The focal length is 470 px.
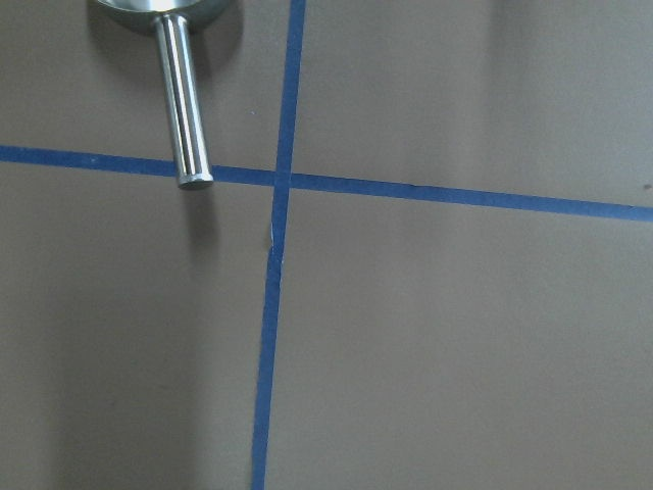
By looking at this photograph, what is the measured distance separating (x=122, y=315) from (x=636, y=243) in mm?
348

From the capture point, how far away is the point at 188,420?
0.30m

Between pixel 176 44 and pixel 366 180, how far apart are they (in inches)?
5.42

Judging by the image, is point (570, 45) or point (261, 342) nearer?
point (261, 342)

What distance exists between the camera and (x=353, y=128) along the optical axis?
310mm

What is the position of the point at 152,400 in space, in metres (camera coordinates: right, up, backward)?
(-0.109, -0.098, -0.294)

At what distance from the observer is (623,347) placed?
32.7cm

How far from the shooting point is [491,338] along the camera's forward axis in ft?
1.04

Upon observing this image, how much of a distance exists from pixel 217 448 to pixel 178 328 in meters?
0.08

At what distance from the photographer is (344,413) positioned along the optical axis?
0.31 m

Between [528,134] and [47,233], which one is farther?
[528,134]

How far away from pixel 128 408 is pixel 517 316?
259mm

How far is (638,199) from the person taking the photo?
330 mm

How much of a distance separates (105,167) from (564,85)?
0.31 m

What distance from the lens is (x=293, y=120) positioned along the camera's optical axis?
0.31 metres

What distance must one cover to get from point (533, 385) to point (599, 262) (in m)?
0.10

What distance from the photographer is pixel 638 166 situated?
1.084 feet

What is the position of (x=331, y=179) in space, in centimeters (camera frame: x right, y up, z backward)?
(0.2, 4.2, -30.8)

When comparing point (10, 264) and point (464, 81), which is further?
point (464, 81)

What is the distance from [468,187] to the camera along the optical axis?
317mm

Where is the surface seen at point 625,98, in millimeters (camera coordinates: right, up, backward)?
(209, 102, -330)
